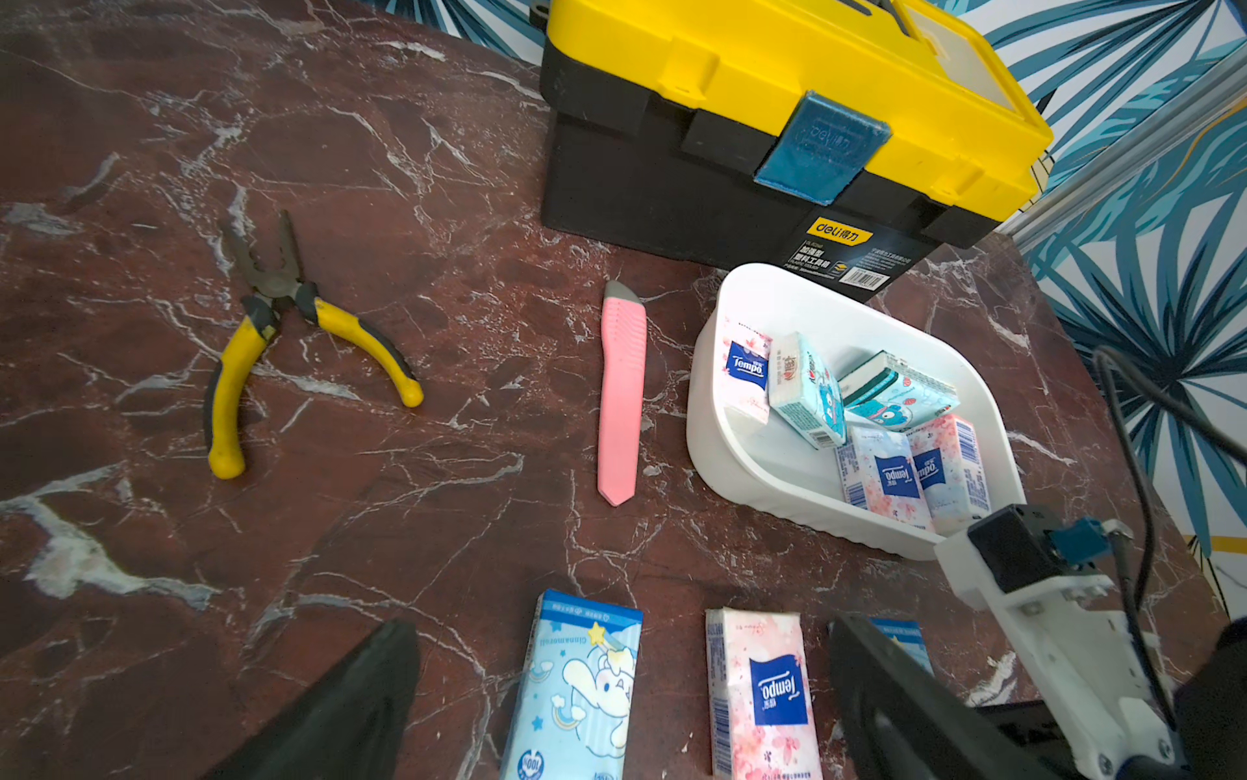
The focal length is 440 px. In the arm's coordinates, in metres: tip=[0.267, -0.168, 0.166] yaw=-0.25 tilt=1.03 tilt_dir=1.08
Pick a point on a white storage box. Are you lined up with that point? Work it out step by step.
White storage box: pixel (768, 480)
Spot straight below the gripper: (508, 646)
Gap right in the image: about 0.120 m
Gap up in the image: about 0.074 m
Image right, in the arm's axes = (cos(yaw), sin(yaw)) = (cos(-0.25), sin(-0.25)) = (0.969, -0.247)
Image up, in the arm's axes = (-sin(yaw), cos(yaw)) = (0.247, 0.969)
Move = gap right * image right + gap up * image up = 0.120 * (0.969, -0.247) + 0.074 * (0.247, 0.969) = (0.135, 0.042) m
New position = tip + move = (0.267, -0.168) + (0.135, 0.042) = (0.402, -0.126) m
Distance to move = sqrt(0.135^2 + 0.042^2) = 0.141 m
Lined up (within 0.02 m)? 0.141 >= 0.02, so no
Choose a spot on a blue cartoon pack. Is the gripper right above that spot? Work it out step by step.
Blue cartoon pack: pixel (573, 705)
Spot straight below the gripper: (508, 646)
Gap right in the image: about 0.027 m
Gap up in the image: about -0.022 m
Image right, in the arm's axes = (cos(yaw), sin(yaw)) = (cos(-0.25), sin(-0.25)) = (0.969, -0.247)
Image up, in the arm's axes = (-sin(yaw), cos(yaw)) = (0.247, 0.969)
Move = gap right * image right + gap up * image up = 0.027 * (0.969, -0.247) + (-0.022) * (0.247, 0.969) = (0.021, -0.028) m
New position = tip + move = (0.267, -0.168) + (0.021, -0.028) = (0.288, -0.196) m
Distance to move = sqrt(0.021^2 + (-0.028)^2) = 0.035 m
Lined up (within 0.02 m)? 0.035 >= 0.02, so no
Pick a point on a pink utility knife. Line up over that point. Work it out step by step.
Pink utility knife: pixel (621, 307)
Spot straight below the gripper: (508, 646)
Gap right in the image: about 0.054 m
Gap up in the image: about 0.207 m
Image right, in the arm's axes = (cos(yaw), sin(yaw)) = (cos(-0.25), sin(-0.25)) = (0.969, -0.247)
Image up, in the arm's axes = (-sin(yaw), cos(yaw)) = (0.247, 0.969)
Move = gap right * image right + gap up * image up = 0.054 * (0.969, -0.247) + 0.207 * (0.247, 0.969) = (0.103, 0.187) m
New position = tip + move = (0.267, -0.168) + (0.103, 0.187) = (0.370, 0.019) m
Distance to move = sqrt(0.103^2 + 0.187^2) = 0.213 m
Lined up to begin with (within 0.02 m)? 0.213 >= 0.02, so no
